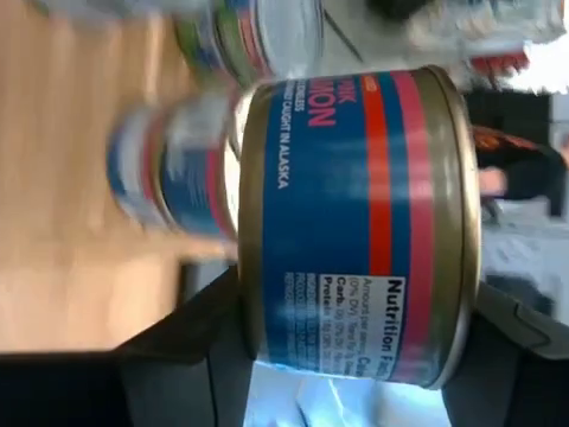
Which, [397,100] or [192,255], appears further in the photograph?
[192,255]

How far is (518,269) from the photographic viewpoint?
365.8cm

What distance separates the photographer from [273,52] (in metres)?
0.23

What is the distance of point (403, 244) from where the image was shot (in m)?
0.07

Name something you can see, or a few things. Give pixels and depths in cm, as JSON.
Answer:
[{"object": "can", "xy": [355, 225], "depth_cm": 7.3}]

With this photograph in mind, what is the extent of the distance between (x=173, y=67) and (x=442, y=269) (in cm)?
22.3

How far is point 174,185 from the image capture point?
181mm

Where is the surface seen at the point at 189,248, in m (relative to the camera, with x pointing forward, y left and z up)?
(0.272, 0.067, -0.025)

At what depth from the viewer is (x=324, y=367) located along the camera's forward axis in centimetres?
8.7

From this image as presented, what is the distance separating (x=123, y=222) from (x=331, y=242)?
179 millimetres

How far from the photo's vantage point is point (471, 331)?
7.0 cm

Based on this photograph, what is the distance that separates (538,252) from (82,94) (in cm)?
424.2

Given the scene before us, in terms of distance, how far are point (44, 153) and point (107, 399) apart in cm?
17.7

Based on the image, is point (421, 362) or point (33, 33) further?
point (33, 33)

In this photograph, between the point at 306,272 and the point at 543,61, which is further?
the point at 543,61

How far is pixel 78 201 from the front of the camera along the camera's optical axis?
197mm

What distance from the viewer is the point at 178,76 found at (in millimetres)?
247

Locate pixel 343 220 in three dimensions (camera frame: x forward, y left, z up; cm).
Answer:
(7.4, -1.1, -0.1)
